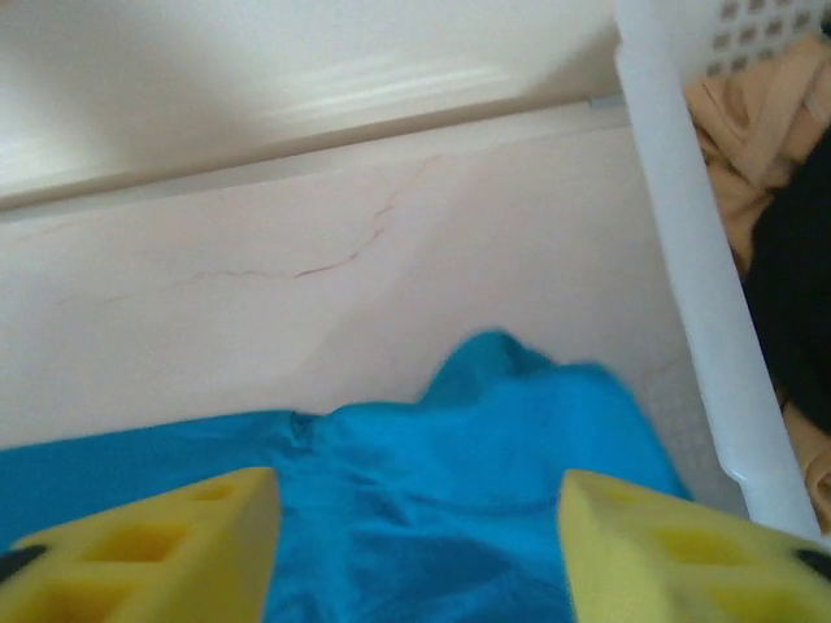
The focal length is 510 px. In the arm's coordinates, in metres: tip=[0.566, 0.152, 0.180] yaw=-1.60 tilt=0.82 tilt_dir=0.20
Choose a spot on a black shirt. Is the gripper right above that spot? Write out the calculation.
Black shirt: at (799, 260)
Spot straight below the gripper: (496, 488)
Offset right in the picture ≈ 0.124 m
Offset up in the picture ≈ 0.085 m
Picture right, in the arm's axes = (cos(yaw), sin(yaw)) = (cos(-1.60), sin(-1.60)) = (-0.029, -1.000)
Picture up, in the arm's axes = (-sin(yaw), cos(yaw)) = (1.000, -0.029)
Move = offset right × picture right + offset up × picture up = 0.124 × (-0.029, -1.000) + 0.085 × (1.000, -0.029) = (0.081, -0.126) m
Goal = tip + move = (0.566, 0.152) + (0.081, -0.126) = (0.647, 0.026) m
Length of the move = √(0.081² + (-0.126)²) = 0.150 m
Lined up (within 0.02 m)? 0.150 ≥ 0.02, so no
